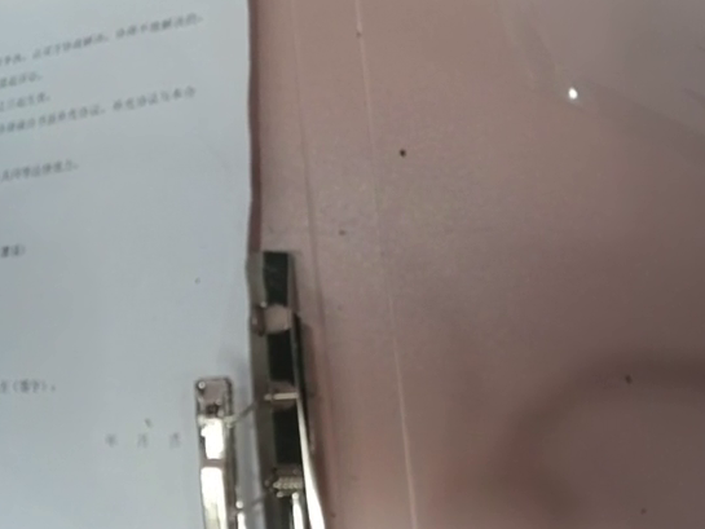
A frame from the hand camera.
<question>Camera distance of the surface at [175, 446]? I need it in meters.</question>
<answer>approx. 0.186 m</answer>
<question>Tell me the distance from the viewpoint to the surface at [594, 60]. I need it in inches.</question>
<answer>approx. 7.7 in</answer>
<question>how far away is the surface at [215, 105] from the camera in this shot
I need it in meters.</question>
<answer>approx. 0.202 m</answer>
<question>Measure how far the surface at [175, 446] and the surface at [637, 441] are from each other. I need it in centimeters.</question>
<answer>approx. 13.3 cm</answer>
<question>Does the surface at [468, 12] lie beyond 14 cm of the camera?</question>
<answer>yes</answer>
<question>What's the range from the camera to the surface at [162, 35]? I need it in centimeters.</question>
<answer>approx. 20.9 cm</answer>
